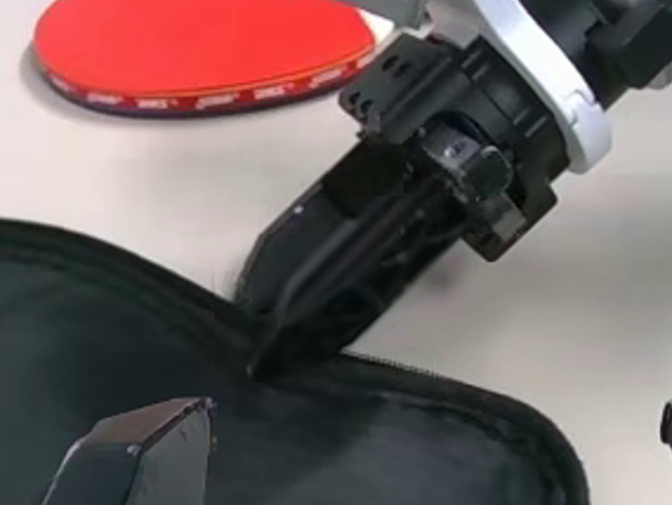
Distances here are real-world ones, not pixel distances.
Judging from the image, how far is the spot at pixel (267, 140) from the spot at pixel (491, 206)?
17.4 centimeters
Judging from the image, how far is the spot at pixel (60, 123) from the spot at pixel (232, 381)?
20.4 centimeters
Judging from the image, how far is the spot at pixel (213, 126) from the spot at pixel (508, 114)?
19.4 centimeters
In this picture, how far from the camera is the spot at pixel (272, 381)?
26.3 centimeters
